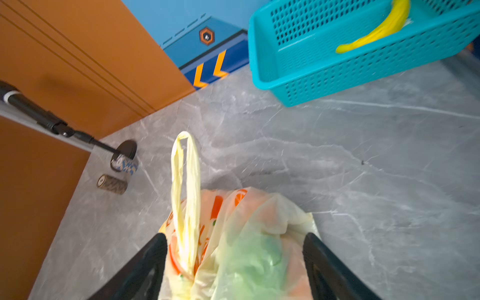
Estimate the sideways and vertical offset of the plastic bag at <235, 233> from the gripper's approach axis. 3 mm to the right, 83 mm down.
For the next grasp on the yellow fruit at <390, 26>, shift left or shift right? Right.
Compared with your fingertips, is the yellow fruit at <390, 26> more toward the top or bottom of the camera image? Top.
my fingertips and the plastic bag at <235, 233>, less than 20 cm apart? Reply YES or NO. YES.
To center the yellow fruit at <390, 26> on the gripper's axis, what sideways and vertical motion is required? 293 mm to the right, 131 mm up.
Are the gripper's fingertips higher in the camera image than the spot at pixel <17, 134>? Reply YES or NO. NO.
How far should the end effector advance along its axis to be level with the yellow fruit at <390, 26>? 304 mm.
